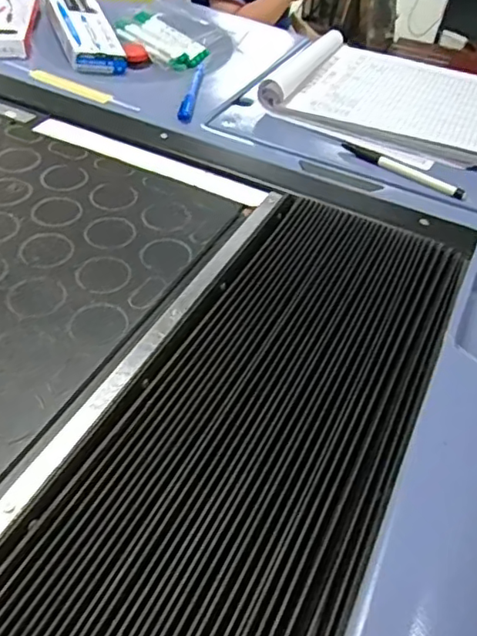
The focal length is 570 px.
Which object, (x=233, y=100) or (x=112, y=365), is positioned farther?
(x=233, y=100)

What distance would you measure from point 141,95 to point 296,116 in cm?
17.9

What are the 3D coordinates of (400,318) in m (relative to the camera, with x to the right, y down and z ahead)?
(0.124, 0.001, 0.434)

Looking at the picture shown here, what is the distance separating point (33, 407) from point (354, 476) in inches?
7.95

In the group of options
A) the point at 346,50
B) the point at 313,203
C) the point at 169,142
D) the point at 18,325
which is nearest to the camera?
the point at 18,325

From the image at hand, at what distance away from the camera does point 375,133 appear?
2.041 feet

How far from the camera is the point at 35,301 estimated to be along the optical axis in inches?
16.69

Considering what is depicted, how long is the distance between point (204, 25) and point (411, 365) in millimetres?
651

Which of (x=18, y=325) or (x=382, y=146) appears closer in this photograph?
(x=18, y=325)

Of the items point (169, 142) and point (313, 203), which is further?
point (169, 142)

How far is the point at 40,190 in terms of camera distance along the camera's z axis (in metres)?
0.52

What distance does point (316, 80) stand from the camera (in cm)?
69.1

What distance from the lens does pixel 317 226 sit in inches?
19.75

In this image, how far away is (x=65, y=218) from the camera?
494 mm

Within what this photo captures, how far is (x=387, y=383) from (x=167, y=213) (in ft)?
0.81

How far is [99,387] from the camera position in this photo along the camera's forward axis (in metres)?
0.37

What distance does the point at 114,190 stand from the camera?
0.53 meters

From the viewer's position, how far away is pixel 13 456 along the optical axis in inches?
13.37

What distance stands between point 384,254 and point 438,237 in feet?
0.21

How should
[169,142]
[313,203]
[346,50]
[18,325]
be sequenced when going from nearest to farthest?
[18,325] < [313,203] < [169,142] < [346,50]

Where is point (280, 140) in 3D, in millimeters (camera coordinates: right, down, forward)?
(46, -193, 618)

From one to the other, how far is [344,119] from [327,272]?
264 mm

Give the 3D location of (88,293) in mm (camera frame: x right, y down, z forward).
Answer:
(-112, -19, 434)
